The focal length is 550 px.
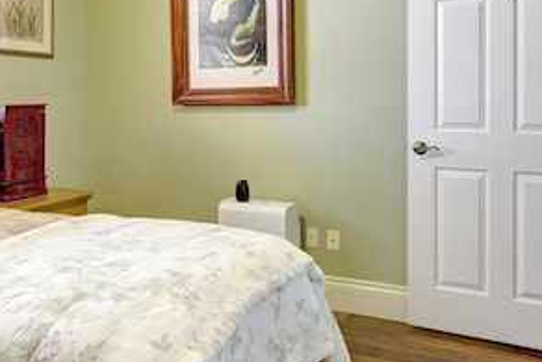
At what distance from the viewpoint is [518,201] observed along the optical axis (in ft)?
9.22

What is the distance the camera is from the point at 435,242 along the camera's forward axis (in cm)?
299

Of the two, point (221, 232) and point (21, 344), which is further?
point (221, 232)

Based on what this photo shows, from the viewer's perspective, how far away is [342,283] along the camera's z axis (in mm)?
3294

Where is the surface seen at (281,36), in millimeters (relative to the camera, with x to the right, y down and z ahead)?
(54, -865, 3183)

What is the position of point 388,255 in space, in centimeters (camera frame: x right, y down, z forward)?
(63, 38, 319)

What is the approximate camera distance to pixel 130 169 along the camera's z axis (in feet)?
12.2

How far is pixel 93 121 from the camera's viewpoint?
3.78 meters

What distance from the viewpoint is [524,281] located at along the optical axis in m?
2.85

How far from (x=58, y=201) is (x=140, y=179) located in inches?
37.7

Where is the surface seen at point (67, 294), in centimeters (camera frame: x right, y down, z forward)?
(-45, 25, 121)

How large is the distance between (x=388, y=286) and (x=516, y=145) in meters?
1.01

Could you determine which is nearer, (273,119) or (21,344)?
(21,344)

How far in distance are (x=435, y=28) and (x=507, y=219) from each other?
992 mm

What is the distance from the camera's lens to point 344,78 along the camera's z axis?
10.3 feet

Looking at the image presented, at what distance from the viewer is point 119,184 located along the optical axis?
3.77 meters

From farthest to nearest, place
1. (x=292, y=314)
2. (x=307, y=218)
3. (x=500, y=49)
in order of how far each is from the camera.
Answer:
(x=307, y=218)
(x=500, y=49)
(x=292, y=314)

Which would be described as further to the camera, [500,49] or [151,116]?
[151,116]

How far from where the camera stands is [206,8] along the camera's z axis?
10.9 feet

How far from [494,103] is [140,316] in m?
2.21

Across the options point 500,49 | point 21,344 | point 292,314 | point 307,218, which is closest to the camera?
point 21,344

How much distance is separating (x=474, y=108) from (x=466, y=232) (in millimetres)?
618

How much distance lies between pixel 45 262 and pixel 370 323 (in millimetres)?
2120
